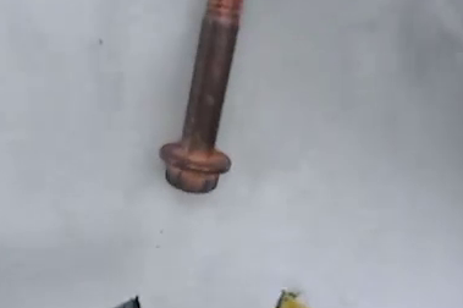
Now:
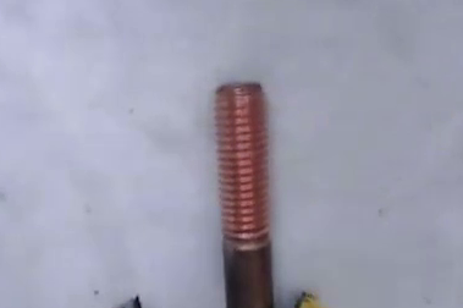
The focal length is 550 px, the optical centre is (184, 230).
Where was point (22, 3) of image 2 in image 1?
out of view
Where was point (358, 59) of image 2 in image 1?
out of view
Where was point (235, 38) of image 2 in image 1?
out of view
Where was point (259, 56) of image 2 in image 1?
out of view
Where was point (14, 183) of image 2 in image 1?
out of view
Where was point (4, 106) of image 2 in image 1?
out of view
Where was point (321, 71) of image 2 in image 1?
out of view
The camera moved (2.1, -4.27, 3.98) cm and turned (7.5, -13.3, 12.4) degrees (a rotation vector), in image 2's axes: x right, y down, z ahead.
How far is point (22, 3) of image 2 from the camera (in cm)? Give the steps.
Match in image 1: out of view, so can't triangulate
Depth by eye ≈ 9.8 cm
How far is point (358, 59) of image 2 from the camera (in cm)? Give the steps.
Match in image 1: out of view, so can't triangulate
Depth by eye ≈ 9.9 cm
